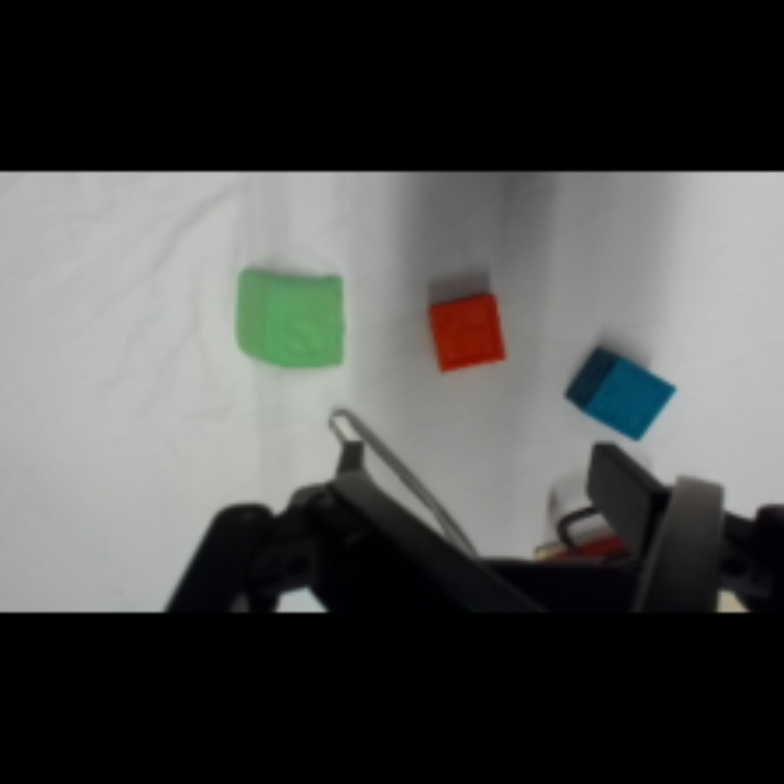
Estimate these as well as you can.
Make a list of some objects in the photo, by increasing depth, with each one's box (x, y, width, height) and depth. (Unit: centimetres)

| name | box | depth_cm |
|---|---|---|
| red cube | [430, 294, 74, 77] | 36.1 |
| blue cube | [567, 350, 109, 91] | 36.5 |
| green block | [238, 270, 108, 98] | 37.1 |

